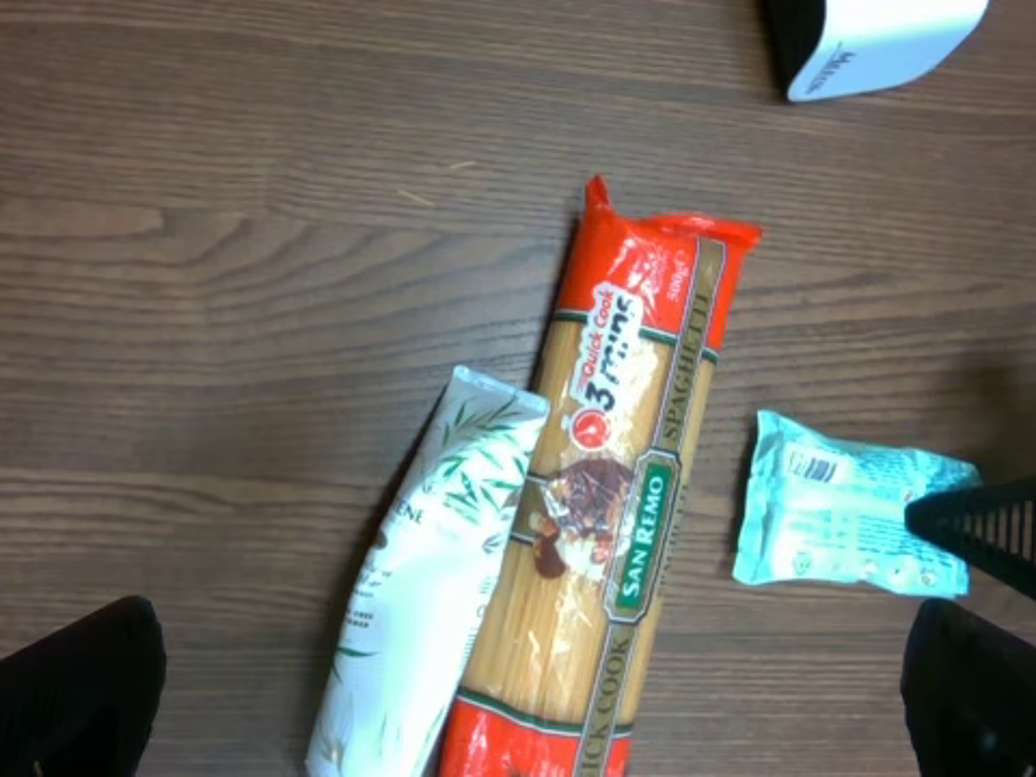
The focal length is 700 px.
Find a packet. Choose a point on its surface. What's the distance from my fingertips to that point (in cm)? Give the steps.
Where the fingertips would meet: at (517, 639), depth ≈ 9.5 cm
Packet: at (834, 488), depth ≈ 35.7 cm
Ahead = object depth - fingertip depth = 35.7 - 9.5 = 26.2 cm
Right of the fingertips ≈ 15.9 cm
Down from the fingertips ≈ 1.6 cm
Distance = √(ahead² + right² + down²) = √(26.2² + 15.9² + 1.6²) = 30.7 cm
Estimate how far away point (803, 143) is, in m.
0.38
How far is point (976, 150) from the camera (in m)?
0.40
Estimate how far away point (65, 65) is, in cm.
32.0
